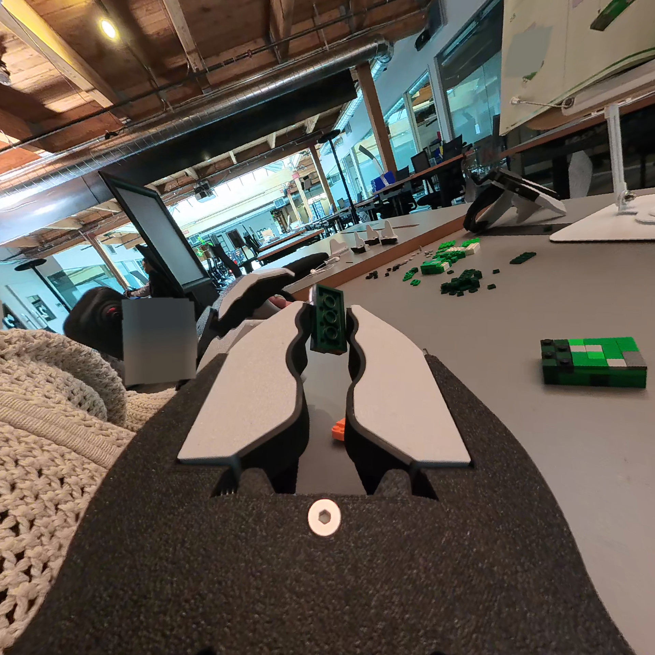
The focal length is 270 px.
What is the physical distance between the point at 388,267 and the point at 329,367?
38.7 centimetres

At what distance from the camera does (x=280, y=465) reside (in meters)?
0.072

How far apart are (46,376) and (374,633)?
0.833 feet

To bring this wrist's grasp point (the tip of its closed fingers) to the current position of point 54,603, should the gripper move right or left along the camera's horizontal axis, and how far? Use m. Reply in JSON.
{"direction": "left", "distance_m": 0.043}

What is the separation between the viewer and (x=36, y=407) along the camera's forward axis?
157mm

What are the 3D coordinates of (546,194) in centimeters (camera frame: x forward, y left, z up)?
(49.9, -39.7, 24.2)

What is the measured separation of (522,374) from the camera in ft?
0.691

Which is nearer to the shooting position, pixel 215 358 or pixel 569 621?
pixel 569 621

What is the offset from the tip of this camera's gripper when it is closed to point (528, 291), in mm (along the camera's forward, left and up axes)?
(171, -230, 32)

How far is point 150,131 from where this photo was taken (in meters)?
3.884

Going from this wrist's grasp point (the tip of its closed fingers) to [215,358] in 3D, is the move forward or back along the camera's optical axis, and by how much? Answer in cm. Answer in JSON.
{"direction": "back", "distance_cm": 5.2}

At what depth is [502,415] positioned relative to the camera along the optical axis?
7.34 inches

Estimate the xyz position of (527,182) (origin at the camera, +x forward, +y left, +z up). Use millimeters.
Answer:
(537, -392, 284)

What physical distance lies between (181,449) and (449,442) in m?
0.064

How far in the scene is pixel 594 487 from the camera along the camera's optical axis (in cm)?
13.3

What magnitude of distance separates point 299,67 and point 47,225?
14.953 ft

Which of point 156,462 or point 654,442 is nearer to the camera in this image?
point 156,462

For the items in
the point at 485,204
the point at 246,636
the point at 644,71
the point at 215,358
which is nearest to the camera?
the point at 246,636

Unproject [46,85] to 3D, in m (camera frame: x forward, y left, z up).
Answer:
(3.315, 3.389, 2.915)

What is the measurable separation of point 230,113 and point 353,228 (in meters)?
3.912

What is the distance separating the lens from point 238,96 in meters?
3.954

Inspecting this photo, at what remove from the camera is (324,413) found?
10.30 inches

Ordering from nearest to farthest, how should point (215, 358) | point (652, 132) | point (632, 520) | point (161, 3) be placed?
point (215, 358), point (632, 520), point (652, 132), point (161, 3)

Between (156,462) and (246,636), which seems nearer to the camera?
(246,636)

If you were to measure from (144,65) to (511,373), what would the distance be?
5.473 m

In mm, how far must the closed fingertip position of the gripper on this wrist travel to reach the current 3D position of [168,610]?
118

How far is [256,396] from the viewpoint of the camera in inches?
3.07
